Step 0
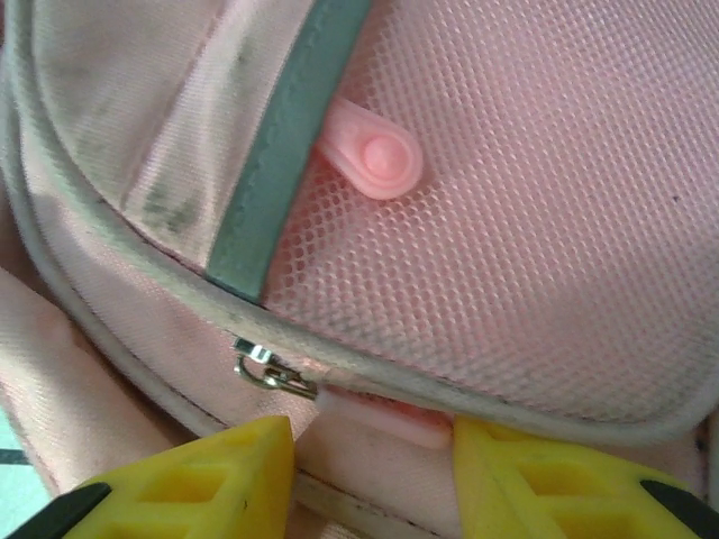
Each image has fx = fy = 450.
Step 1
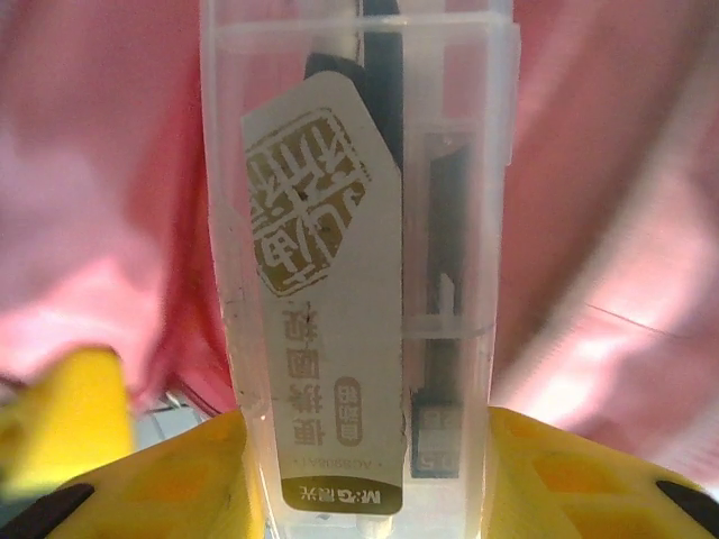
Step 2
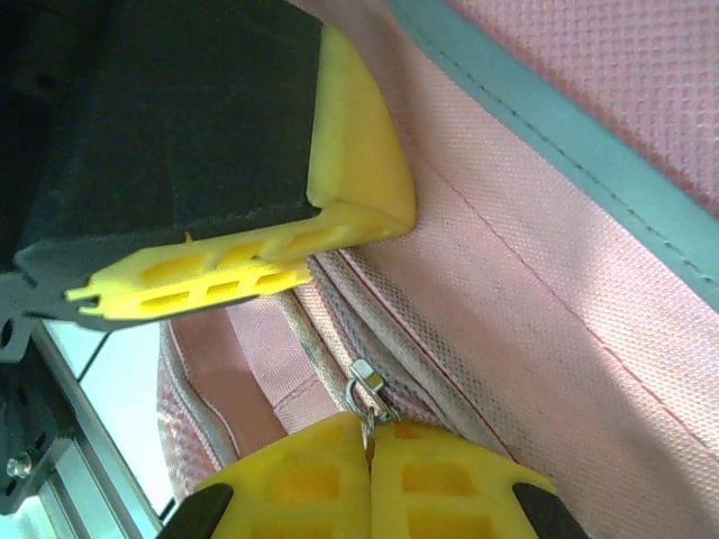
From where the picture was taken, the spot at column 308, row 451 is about 0.073 meters away.
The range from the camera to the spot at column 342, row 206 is 0.071 meters.
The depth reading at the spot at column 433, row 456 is 0.071 meters.
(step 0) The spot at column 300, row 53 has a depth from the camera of 0.081 meters.
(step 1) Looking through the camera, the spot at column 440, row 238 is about 0.071 meters away.
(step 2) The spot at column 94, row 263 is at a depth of 0.057 meters.
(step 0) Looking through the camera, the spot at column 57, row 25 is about 0.093 meters away.
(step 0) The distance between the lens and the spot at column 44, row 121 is 0.088 meters.
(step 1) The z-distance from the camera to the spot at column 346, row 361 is 0.074 meters.
